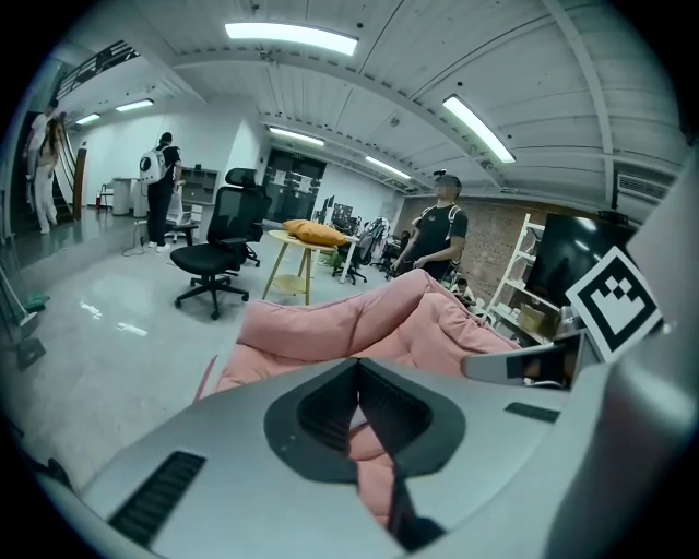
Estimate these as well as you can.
From the viewpoint, the point at (482, 296) is farther than the point at (427, 330) by approximately 88 inches.
From the viewpoint, the point at (410, 316) is farther than the point at (430, 343) by approximately 5 inches.
From the viewpoint, the point at (268, 244) is farther than the point at (307, 355) by approximately 106 inches.
The depth of the point at (423, 171) is 151 inches.
The estimated distance from the point at (268, 244) to the point at (410, 316) is 136 inches.
